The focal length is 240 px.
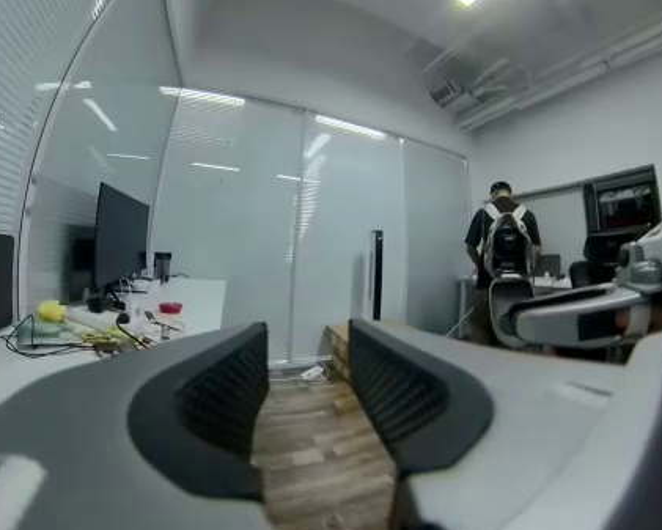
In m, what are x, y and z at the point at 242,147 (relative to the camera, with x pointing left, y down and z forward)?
(0.768, -1.005, 1.783)

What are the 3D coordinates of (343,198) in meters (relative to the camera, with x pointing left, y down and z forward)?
(-0.128, -0.634, 2.222)

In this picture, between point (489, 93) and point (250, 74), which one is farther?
point (489, 93)

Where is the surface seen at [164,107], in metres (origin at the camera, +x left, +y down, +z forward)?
(1.276, -1.136, 1.271)

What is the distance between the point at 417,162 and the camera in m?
2.62

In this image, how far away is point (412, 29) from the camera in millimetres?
1889

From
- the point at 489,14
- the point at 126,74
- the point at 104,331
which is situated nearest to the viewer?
the point at 104,331

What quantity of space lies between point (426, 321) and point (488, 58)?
3602mm

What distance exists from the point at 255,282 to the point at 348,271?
87.0 centimetres

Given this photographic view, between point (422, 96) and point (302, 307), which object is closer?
point (302, 307)

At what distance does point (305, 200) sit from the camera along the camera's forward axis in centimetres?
206.5

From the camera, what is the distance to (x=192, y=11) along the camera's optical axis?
100.3cm

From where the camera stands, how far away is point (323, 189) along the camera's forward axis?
6.972 feet

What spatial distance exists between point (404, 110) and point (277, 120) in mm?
1697

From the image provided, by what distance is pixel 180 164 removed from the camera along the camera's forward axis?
5.200 ft

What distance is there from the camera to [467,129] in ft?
10.05

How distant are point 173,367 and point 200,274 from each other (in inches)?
76.86

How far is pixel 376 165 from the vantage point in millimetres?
2361

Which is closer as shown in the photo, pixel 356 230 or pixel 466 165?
pixel 356 230

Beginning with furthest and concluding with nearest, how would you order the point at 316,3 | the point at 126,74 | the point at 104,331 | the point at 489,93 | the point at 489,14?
the point at 489,93 > the point at 316,3 > the point at 489,14 > the point at 126,74 > the point at 104,331

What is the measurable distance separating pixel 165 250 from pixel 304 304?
1.25 metres

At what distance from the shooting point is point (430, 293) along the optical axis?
279.4cm

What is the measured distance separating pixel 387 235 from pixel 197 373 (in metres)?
2.50
